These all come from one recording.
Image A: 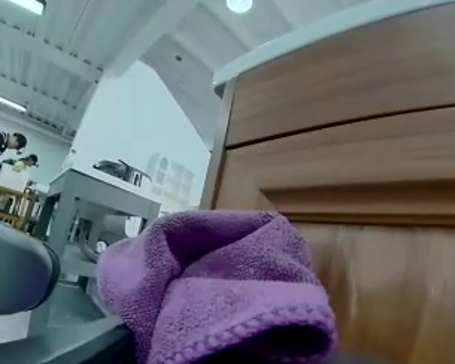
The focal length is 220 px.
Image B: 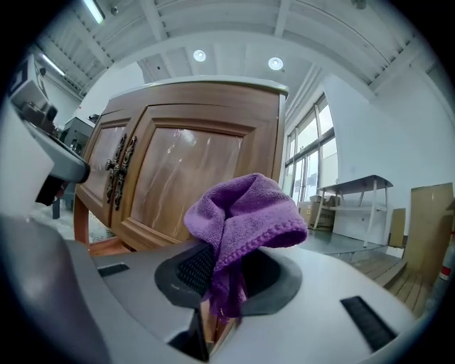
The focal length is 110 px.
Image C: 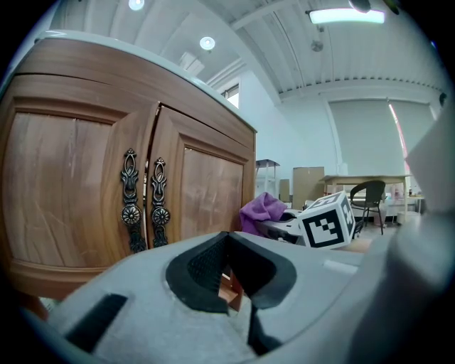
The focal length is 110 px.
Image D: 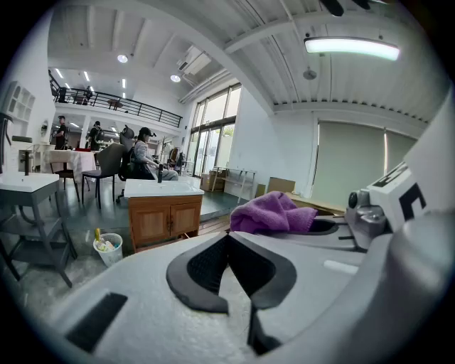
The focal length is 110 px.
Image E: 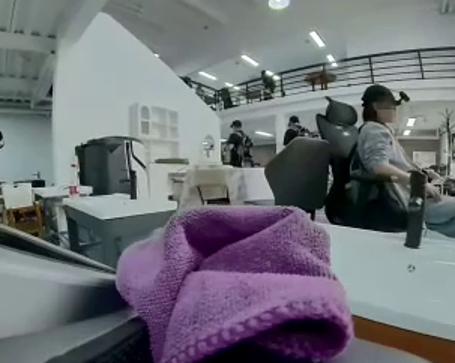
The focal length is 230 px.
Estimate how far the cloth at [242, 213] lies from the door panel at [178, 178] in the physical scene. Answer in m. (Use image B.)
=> 0.11 m.
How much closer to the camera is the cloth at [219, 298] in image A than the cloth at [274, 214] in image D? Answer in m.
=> 0.03 m.
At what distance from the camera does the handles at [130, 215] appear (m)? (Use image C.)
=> 0.09 m.
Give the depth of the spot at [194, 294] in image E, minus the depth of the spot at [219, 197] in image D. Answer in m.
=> -2.53 m.
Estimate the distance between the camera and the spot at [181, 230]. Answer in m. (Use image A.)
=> 0.10 m.
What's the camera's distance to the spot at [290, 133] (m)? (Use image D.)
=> 2.30 m.
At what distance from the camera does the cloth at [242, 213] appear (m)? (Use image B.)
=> 0.10 m.
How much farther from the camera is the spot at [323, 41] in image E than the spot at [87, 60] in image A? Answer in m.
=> 2.55 m.
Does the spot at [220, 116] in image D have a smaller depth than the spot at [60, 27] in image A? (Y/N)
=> N.
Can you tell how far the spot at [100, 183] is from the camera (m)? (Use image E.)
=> 2.35 m.
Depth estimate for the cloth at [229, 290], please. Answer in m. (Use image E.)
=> 0.07 m.
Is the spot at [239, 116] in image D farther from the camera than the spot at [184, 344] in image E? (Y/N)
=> Y.
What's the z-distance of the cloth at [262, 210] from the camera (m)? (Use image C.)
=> 0.23 m.
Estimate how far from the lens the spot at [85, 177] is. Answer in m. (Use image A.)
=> 0.67 m.
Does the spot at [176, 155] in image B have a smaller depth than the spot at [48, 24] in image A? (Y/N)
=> Y.
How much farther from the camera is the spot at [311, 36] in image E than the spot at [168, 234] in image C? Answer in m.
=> 5.30 m.
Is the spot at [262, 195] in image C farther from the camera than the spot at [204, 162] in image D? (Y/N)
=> N.
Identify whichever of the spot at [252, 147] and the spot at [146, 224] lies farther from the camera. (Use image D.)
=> The spot at [252, 147].
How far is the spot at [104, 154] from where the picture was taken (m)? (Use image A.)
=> 2.92 m.
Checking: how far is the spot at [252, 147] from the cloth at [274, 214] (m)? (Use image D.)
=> 3.07 m.
